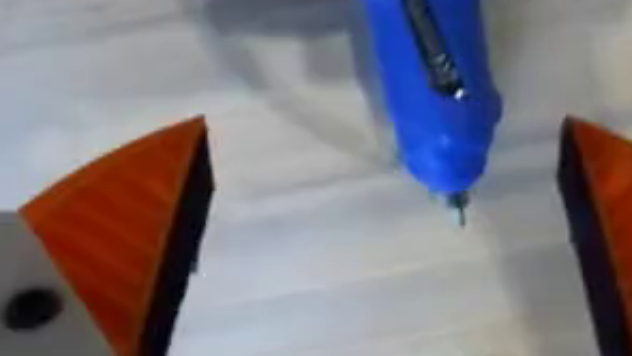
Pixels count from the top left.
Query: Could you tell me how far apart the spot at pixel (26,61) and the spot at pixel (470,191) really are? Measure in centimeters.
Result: ~21.1 cm
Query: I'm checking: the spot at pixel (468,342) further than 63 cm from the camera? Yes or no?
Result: No
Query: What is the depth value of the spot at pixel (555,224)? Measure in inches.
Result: ~15.3 in
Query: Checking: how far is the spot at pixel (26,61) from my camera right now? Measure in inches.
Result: ~13.6 in
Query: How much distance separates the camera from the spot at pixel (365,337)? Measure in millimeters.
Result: ~417 mm
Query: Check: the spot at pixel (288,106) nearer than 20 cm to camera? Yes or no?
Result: No
